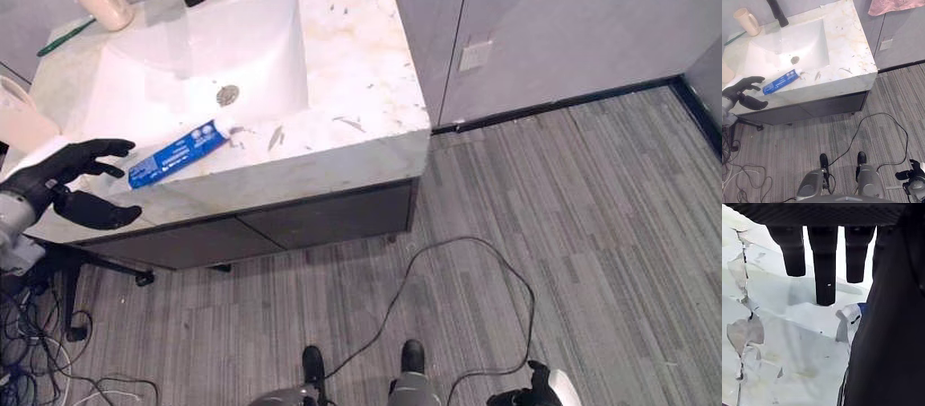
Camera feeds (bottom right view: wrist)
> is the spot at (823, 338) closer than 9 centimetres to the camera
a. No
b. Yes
a
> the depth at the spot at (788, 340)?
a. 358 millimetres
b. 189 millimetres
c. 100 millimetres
b
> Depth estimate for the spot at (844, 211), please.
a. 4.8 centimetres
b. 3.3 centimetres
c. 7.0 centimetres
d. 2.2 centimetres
c
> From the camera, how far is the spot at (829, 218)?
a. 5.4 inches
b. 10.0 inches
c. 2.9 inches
c
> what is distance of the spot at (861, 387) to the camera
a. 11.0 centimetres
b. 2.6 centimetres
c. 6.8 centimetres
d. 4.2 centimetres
c
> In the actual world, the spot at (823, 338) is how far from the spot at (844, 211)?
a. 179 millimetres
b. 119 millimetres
b
